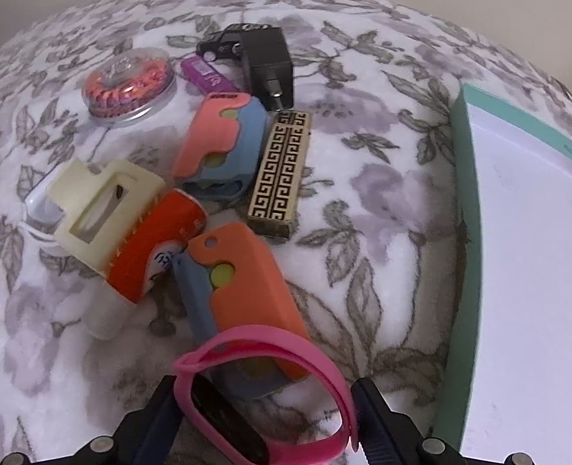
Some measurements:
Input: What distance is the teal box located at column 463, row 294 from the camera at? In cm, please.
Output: 12.8 centimetres
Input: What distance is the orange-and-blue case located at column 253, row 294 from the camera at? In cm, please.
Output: 12.0 centimetres
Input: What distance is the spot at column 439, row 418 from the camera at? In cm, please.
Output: 10.9 centimetres
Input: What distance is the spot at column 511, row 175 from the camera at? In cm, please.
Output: 18.3 centimetres
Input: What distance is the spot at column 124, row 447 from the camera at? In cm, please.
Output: 6.0 centimetres
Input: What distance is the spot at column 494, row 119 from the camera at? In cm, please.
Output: 19.6 centimetres
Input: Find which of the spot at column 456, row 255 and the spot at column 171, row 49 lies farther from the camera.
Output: the spot at column 171, row 49
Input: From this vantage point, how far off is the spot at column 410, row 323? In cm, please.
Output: 13.6 centimetres
